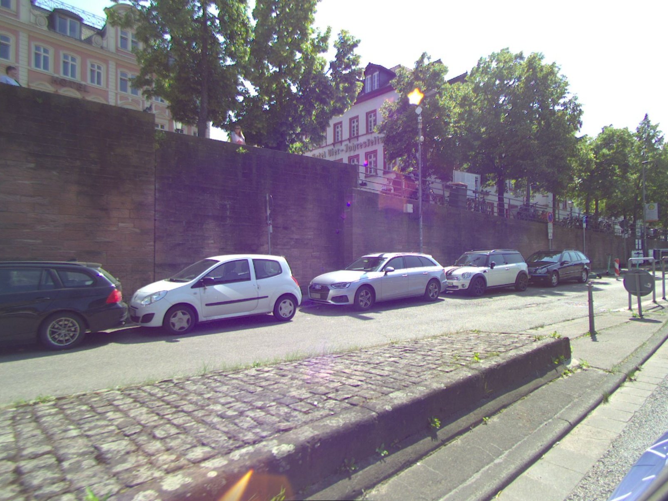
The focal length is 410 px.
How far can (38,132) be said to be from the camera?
920 cm

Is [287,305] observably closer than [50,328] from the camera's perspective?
No

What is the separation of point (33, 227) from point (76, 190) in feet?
3.96

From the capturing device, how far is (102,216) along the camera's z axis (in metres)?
10.00

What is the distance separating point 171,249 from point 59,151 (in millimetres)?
3341

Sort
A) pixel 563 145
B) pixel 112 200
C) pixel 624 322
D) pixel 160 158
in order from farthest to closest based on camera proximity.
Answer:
pixel 563 145 → pixel 160 158 → pixel 112 200 → pixel 624 322

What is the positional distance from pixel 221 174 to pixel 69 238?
4179 mm

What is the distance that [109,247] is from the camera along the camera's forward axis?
33.0ft

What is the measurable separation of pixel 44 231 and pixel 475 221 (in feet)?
51.7

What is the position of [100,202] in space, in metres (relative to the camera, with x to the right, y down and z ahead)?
(-5.67, -1.12, 9.96)

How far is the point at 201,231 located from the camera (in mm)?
11476

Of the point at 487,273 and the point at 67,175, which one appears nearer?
the point at 67,175

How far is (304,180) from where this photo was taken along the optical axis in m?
13.7

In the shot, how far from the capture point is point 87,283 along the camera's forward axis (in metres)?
6.99

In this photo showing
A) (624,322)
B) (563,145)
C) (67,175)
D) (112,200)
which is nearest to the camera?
(624,322)

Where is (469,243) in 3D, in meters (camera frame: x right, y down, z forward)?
(5.90, -0.28, 18.12)

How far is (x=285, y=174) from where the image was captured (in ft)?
43.6

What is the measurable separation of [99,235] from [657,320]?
41.0 ft

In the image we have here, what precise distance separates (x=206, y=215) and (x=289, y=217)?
278cm

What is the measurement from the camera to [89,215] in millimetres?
9831

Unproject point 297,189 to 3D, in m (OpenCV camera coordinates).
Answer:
(-1.22, -1.93, 13.56)

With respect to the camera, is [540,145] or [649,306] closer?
[649,306]

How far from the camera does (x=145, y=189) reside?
419 inches
